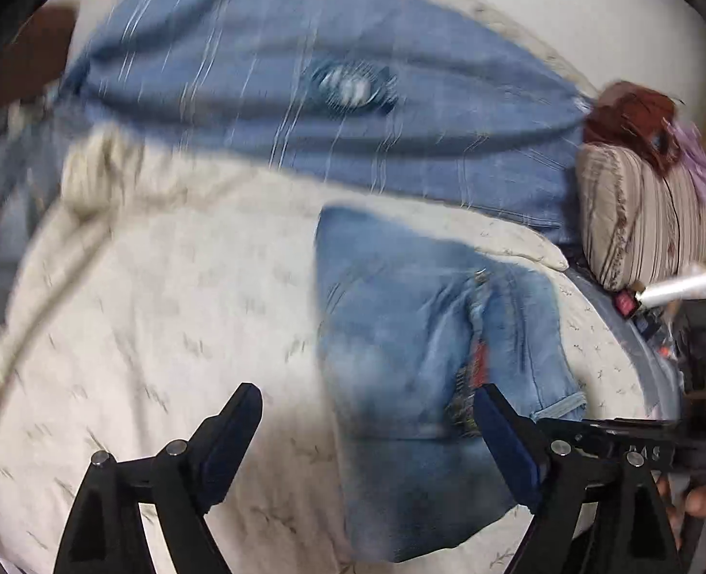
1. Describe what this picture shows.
Two black gripper fingers reach toward a folded piece of blue denim on a pale printed cloth, with more blue fabric and a striped cushion or bag behind it.
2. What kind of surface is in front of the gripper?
It is a cream-coloured cloth with a faint plant print, which looks like a bed cover.
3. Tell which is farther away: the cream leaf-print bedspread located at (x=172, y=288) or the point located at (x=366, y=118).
The point located at (x=366, y=118).
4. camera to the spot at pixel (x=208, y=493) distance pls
59 millimeters.
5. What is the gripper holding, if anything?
It doesn't appear to be holding anything.
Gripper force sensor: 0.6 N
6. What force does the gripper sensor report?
The gripper force sensor reports 0.6 N.
